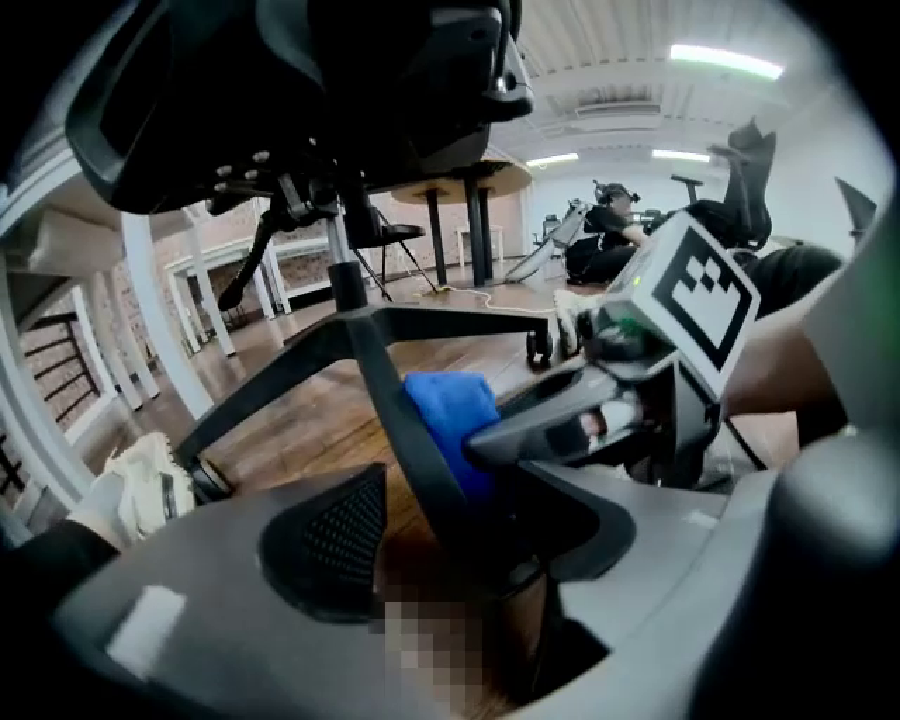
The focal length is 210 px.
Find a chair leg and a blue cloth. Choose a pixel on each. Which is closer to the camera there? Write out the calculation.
Chair leg: pixel (357, 253), depth ≈ 92.0 cm
Blue cloth: pixel (454, 404), depth ≈ 13.9 cm
Compare the depths: 13.9 < 92.0
Answer: blue cloth
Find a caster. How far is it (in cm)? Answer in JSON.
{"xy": [539, 343], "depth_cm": 40.9}
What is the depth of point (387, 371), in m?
0.19
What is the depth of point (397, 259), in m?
3.02
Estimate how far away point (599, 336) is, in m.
0.11
